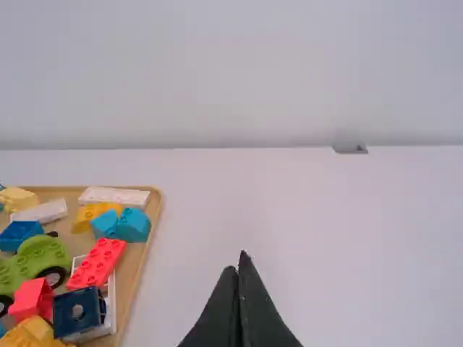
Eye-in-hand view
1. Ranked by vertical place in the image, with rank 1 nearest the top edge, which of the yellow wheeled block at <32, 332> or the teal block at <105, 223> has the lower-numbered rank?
The teal block
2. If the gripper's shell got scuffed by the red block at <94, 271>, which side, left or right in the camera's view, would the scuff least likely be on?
Right
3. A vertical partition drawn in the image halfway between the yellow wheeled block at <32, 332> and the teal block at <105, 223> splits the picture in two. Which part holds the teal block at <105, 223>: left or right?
Right
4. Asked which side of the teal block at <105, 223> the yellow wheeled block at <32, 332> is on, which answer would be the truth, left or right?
Left
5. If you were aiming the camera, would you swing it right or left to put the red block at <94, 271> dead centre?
Left
